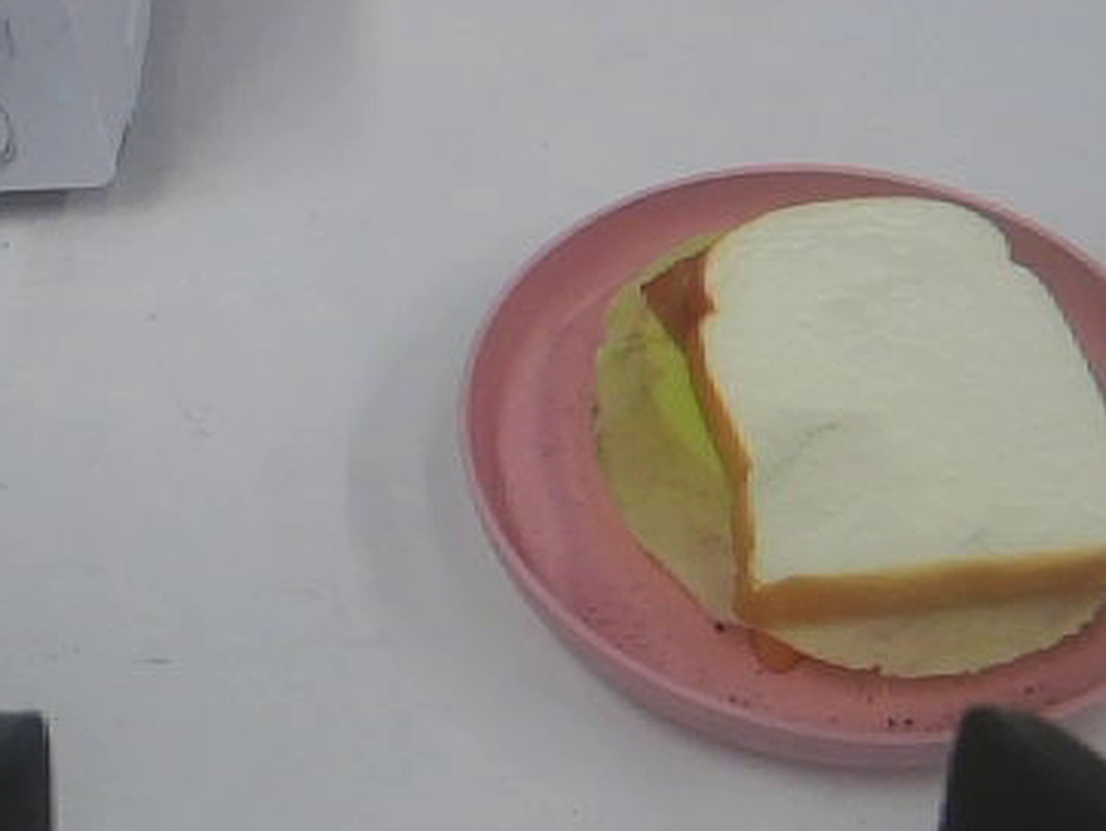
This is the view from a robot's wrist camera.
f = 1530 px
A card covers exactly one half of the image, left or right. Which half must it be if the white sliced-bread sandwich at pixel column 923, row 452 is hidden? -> right
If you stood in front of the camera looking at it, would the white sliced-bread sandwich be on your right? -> no
